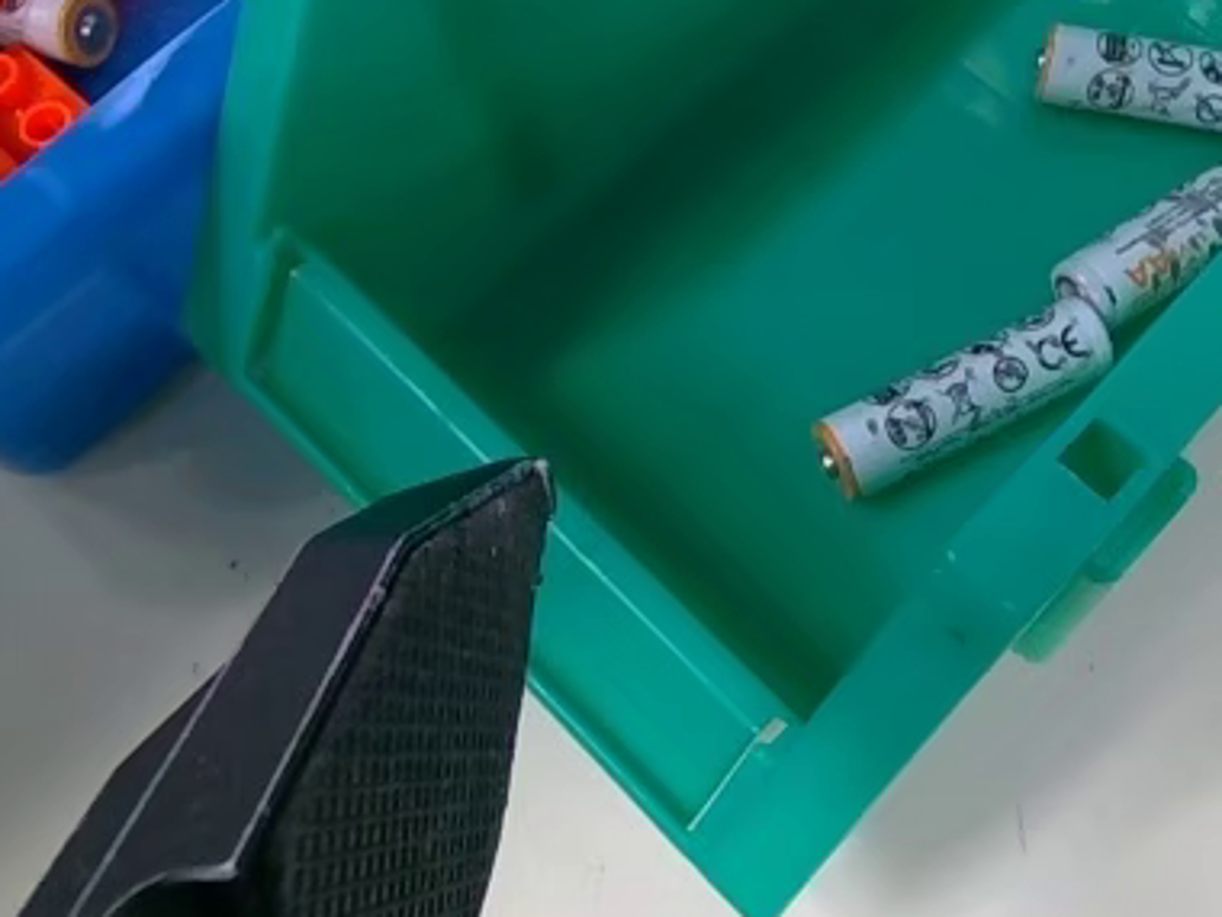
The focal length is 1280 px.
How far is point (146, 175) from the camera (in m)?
0.158
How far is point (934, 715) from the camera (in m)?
0.130
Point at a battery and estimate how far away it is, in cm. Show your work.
Location: (1049, 355)
Edge pixels: (824, 468), (1103, 328)
Apparent size = √((1103 - 824)² + (468 - 328)²) = 312 px
Physical size ≈ 5.3 cm
Depth = focal length × physical size / apparent size = 1280 × 5.3 / 312 = 21.7 cm
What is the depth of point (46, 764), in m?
0.193
